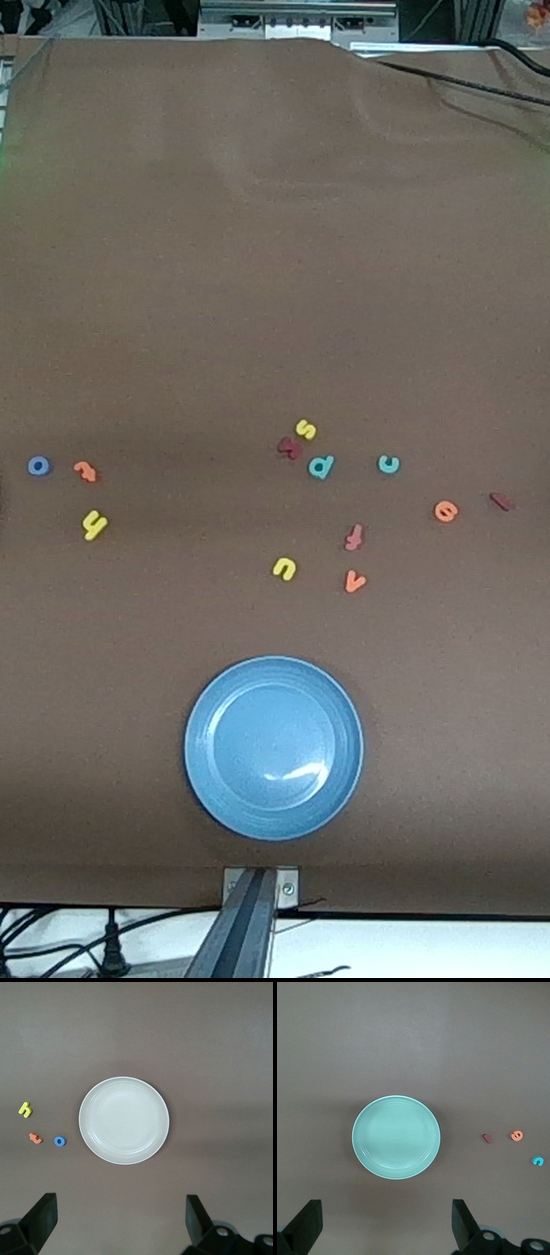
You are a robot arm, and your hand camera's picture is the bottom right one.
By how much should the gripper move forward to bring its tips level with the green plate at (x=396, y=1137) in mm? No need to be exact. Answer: 354
